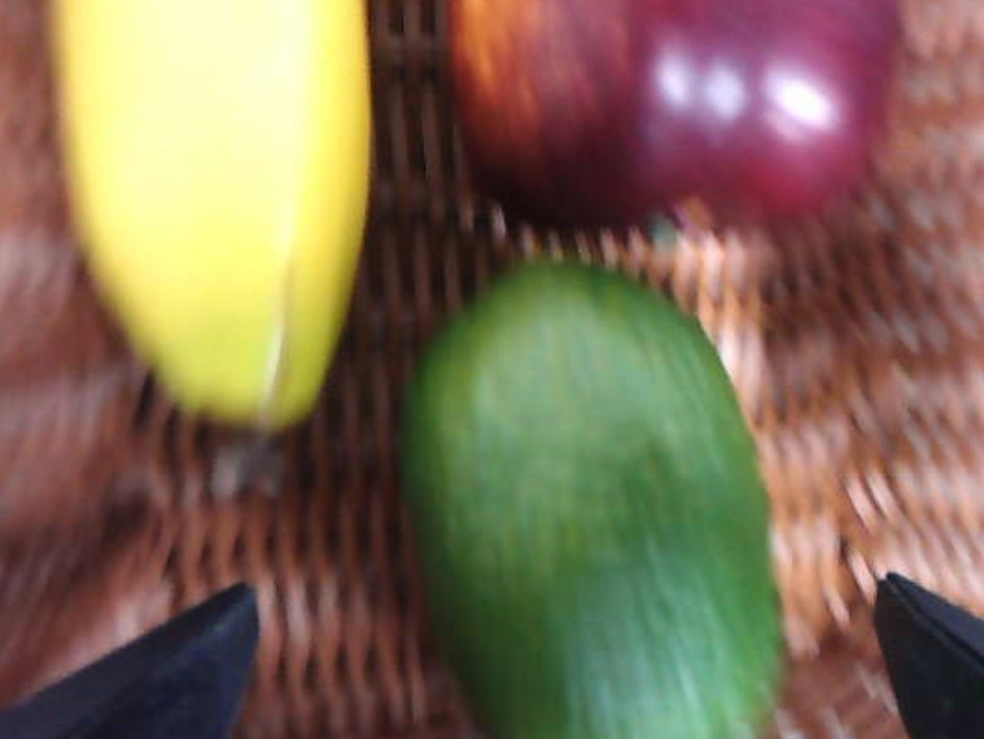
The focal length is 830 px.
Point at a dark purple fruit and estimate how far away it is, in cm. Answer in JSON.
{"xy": [704, 76], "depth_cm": 10.1}
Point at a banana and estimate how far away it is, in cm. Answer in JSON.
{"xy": [218, 163], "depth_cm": 10.4}
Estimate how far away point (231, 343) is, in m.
0.11
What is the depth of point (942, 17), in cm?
14.3
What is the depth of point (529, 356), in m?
0.11
